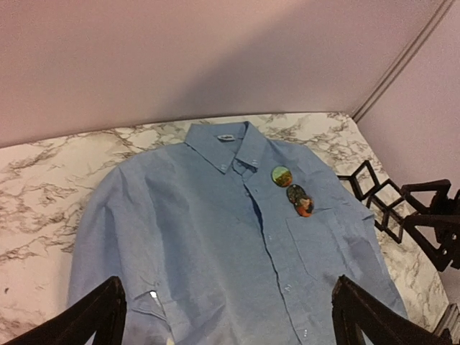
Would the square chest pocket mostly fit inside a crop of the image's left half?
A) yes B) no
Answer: B)
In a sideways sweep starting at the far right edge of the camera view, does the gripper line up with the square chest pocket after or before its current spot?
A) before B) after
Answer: A)
